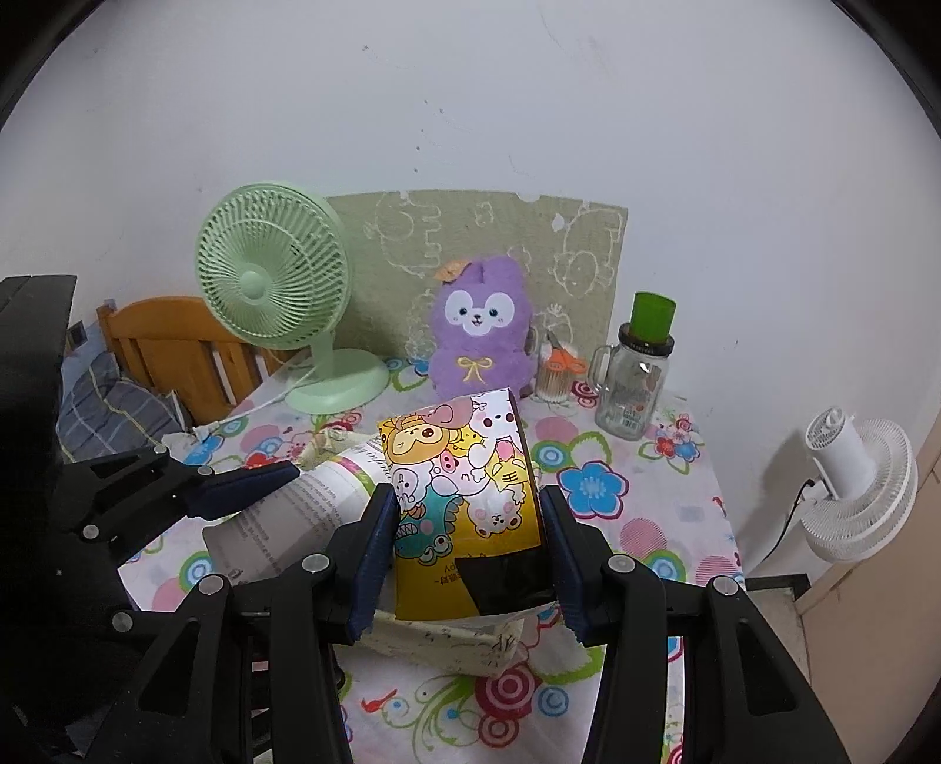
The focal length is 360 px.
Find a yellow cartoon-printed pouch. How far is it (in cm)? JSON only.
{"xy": [464, 476], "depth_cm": 11.0}
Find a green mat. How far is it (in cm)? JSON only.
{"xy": [487, 234], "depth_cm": 48.7}
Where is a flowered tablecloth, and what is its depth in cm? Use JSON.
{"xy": [611, 488], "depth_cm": 38.8}
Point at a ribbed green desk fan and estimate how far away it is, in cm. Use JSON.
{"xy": [276, 288], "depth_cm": 34.6}
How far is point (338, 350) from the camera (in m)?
0.603
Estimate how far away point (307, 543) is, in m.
0.117
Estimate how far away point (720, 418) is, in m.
0.552
